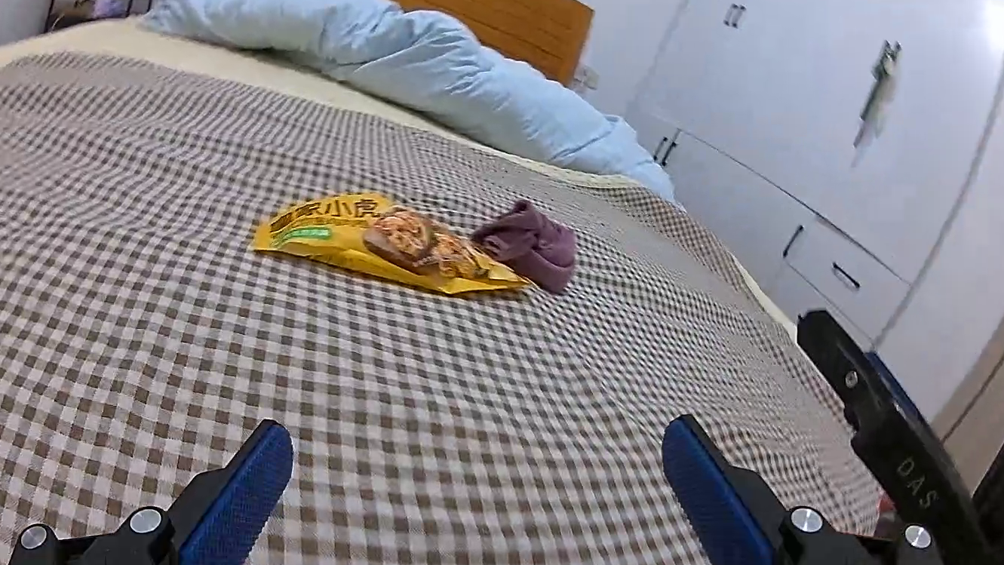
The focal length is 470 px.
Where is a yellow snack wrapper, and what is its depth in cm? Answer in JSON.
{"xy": [361, 231], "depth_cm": 32.0}
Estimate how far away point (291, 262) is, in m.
0.292
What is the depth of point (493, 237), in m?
0.388
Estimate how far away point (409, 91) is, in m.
0.895
